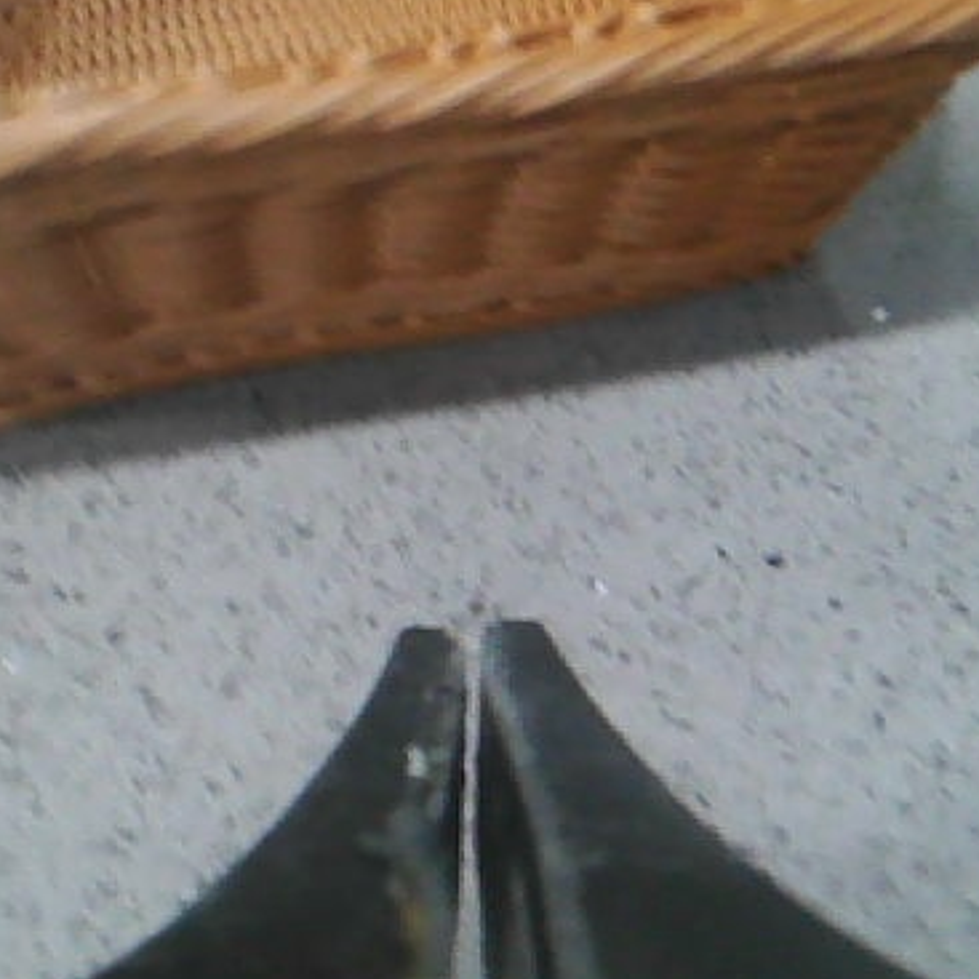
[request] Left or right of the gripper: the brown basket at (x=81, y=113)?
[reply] Pretty sure it's left.
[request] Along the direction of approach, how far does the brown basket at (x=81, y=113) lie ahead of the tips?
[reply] 0.088 m ahead.
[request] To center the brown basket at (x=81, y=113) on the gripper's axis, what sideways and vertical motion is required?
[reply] You'd move 0.051 m to the left and 0.046 m up.
